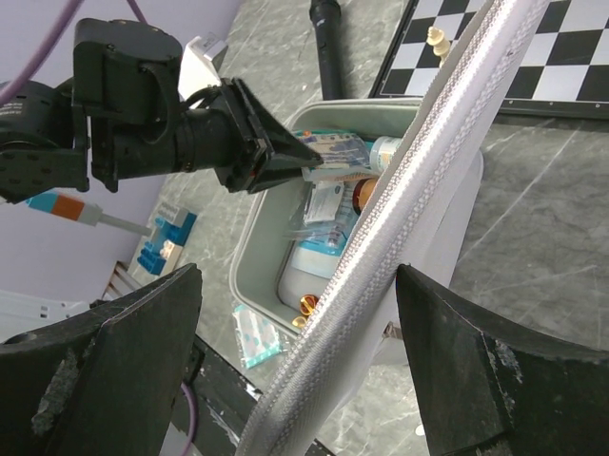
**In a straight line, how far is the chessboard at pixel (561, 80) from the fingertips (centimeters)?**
About 33.9 centimeters.

